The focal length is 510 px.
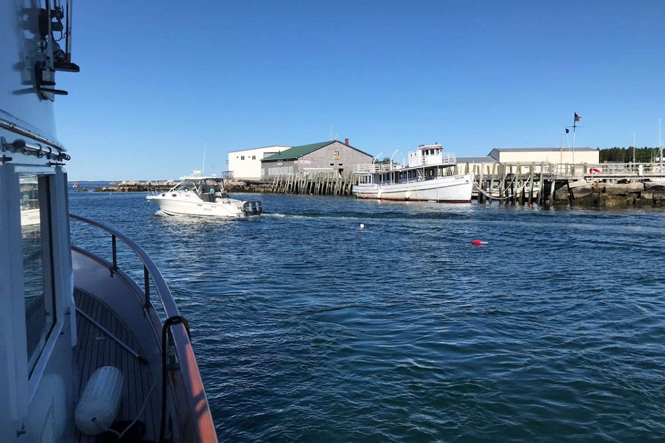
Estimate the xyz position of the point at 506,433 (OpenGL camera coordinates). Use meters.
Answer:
(2.08, -2.53, -6.06)

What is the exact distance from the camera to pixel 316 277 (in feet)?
48.5

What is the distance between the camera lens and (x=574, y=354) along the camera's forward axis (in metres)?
8.30

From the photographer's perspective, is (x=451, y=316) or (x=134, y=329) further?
(x=451, y=316)

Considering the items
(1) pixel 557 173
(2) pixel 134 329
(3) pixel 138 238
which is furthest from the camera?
(1) pixel 557 173

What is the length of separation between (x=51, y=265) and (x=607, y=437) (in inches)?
241

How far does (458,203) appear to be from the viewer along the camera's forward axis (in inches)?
1857

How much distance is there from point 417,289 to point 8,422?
454 inches

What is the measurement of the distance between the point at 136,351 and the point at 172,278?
965 centimetres

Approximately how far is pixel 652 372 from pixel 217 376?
6.50m

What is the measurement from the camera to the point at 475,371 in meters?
7.72

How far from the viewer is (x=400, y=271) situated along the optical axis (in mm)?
15867

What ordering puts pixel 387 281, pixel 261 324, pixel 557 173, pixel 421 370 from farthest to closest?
1. pixel 557 173
2. pixel 387 281
3. pixel 261 324
4. pixel 421 370

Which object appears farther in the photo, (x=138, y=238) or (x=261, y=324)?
(x=138, y=238)

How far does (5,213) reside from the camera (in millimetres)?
2305

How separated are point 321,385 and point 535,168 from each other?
6538cm

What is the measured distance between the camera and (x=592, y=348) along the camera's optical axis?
8.54 metres

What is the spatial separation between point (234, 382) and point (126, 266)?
10.6m

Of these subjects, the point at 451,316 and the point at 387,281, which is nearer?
the point at 451,316

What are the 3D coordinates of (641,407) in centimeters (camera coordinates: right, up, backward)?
(399, -241, -658)

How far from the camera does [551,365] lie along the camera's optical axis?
7.88m

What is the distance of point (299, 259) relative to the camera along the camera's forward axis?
17.9 m

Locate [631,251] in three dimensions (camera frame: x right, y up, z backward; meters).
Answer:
(11.16, -1.12, -19.00)
